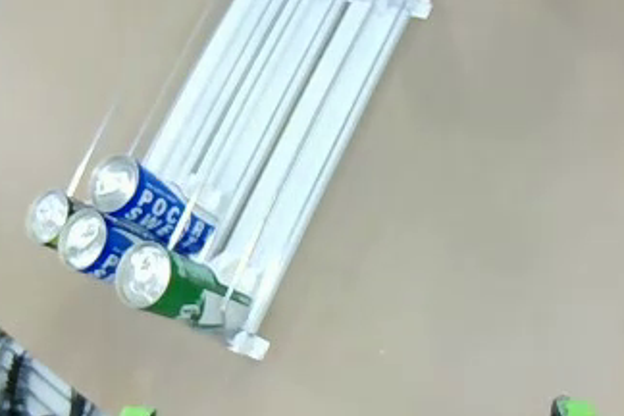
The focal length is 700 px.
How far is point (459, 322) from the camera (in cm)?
56.3
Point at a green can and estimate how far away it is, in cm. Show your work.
Position in the image: (160, 282)
Opposite edges: (170, 316), (194, 263)
Apparent size = sqrt((194 - 170)^2 + (316 - 263)^2) = 58 px
Physical size: about 4.5 cm
Distance from the camera = focal length * physical size / apparent size = 700 * 4.5 / 58 = 54.3 cm
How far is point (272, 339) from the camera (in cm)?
61.2
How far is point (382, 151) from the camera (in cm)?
63.8
